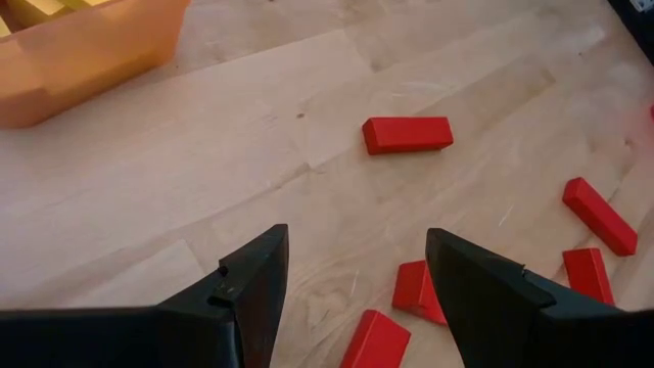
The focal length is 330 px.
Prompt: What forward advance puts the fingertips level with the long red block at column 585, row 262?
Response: Close to 6.4 in.

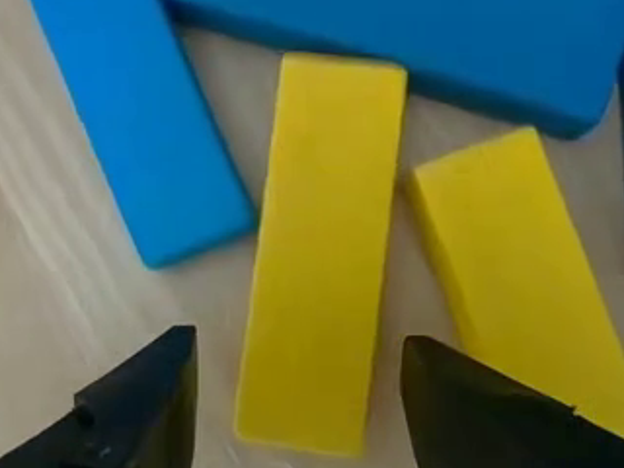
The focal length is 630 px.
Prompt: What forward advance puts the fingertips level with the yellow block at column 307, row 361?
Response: Close to 0.3 in.

